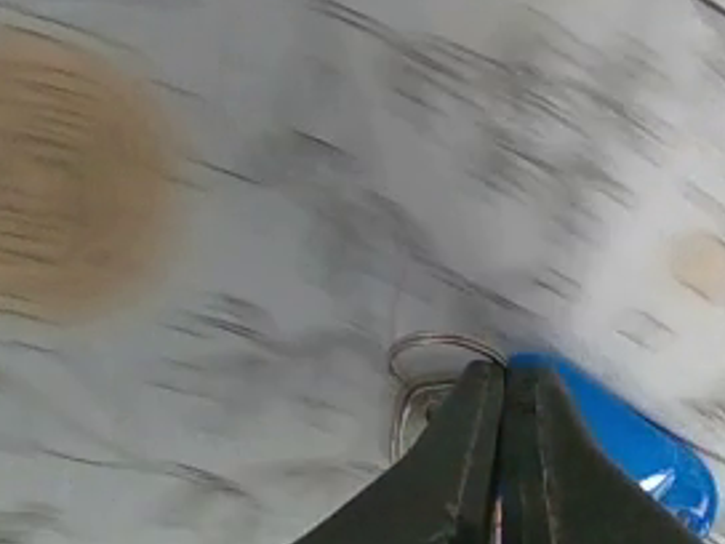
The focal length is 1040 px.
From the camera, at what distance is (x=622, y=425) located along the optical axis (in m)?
0.155

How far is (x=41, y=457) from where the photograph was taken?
0.156 meters

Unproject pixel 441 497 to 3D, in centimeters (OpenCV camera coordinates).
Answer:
(0.7, 2.0, 9.3)

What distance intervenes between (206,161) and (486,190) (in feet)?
0.124

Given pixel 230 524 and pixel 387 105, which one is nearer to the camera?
pixel 387 105

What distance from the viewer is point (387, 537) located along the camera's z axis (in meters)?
0.084

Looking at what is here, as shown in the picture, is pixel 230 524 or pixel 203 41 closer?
pixel 203 41

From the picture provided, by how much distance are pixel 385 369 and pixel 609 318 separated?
34 millimetres

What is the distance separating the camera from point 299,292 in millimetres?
148

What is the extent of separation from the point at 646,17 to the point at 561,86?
0.58 inches

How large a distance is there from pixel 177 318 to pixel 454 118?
0.047 metres

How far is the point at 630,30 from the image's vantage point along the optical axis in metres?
0.137

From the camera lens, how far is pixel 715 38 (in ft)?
0.451

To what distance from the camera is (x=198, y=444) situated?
156 mm

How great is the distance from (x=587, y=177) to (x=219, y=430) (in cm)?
6.4

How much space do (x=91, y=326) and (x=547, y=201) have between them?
6.5cm

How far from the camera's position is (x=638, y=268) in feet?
0.488

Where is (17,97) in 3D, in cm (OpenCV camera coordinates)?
(-4.3, -2.2, 13.8)

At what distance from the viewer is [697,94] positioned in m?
0.140

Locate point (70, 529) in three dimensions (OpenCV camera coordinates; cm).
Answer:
(-4.2, 3.8, 16.0)
